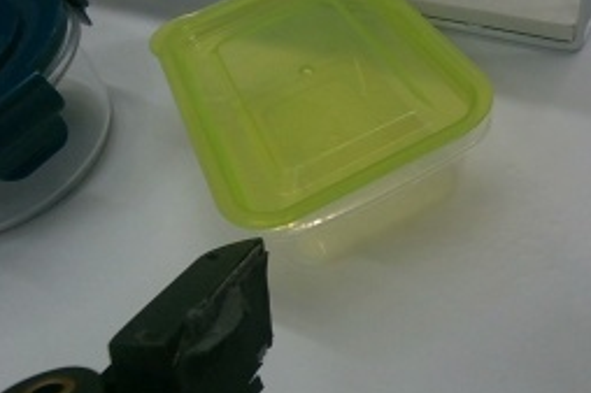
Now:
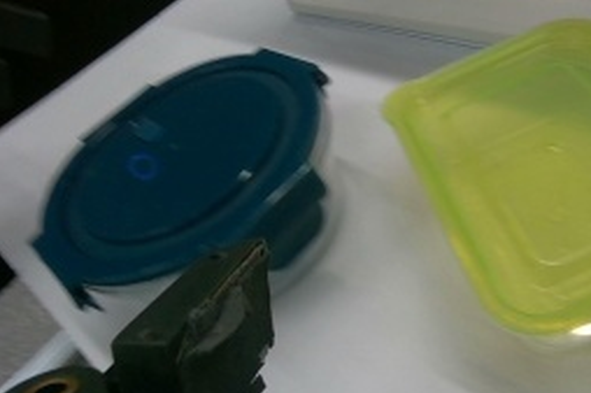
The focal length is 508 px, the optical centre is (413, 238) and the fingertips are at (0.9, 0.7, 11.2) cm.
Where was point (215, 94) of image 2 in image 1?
out of view
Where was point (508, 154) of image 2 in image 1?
[266, 79]
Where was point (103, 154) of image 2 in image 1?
out of view
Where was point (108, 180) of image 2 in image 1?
out of view
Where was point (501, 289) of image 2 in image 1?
[241, 194]
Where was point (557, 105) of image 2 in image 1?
[317, 35]
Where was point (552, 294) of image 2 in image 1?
[289, 193]
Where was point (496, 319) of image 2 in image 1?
[232, 221]
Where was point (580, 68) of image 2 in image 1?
[342, 3]
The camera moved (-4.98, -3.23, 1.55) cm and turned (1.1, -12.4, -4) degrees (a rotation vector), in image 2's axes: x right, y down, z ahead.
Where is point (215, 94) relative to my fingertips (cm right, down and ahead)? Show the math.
Same point in image 1: out of view, so can't triangulate
Depth by eye ≈ 26.1 cm
Right of the camera = (x - centre x) * depth / focal length = (215 - 413) * 26.1 / 508 = -10.2 cm
Down from the camera = (y - centre y) * depth / focal length = (94 - 238) * 26.1 / 508 = -7.4 cm
Offset = (right, down, depth) - fingertips = (-10.2, -7.4, 26.1) - (0.9, 0.7, 11.2) = (-11.1, -8.1, 14.9) cm
Between the fingers? no
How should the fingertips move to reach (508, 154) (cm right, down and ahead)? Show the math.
Same point in image 1: (266, 79)
Lens distortion: small
Corrected for the turn = (266, 79) rotated by (-1.1, 12.4, 4) degrees = (391, 89)
Shift in x = 391 - 508 = -117 px
Pixels from centre = 391 - 413 = -22 px
Depth = (focal length * move right - pixels from centre * move ahead) / shift = (508 * (-4.98) - (-22) * 1.55) / (-117) = (-2529.84 - (-34.1)) / (-117) = -2495.74 / (-117) = 21.3 cm
Right of the camera = (x - centre x) * depth / focal length = (508 - 413) * 21.3 / 508 = 4.0 cm
Down from the camera = (y - centre y) * depth / focal length = (154 - 238) * 21.3 / 508 = -3.5 cm
Offset = (right, down, depth) - fingertips = (4.0, -3.5, 21.3) - (0.9, 0.7, 11.2) = (3.1, -4.2, 10.1) cm
Between the fingers? no
